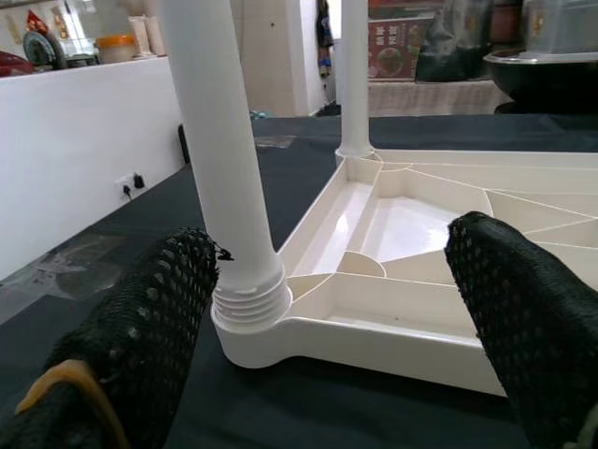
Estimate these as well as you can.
How much farther from the camera is pixel (263, 233) than pixel (156, 369) (mm)?
=> 143mm
Quick check: how far is pixel (156, 369) from pixel (263, 233) (mm)?
=> 144mm
Camera-to-pixel (537, 354) range (mm)?
=> 65mm
Camera distance of pixel (550, 353) (mm)?
=> 62mm
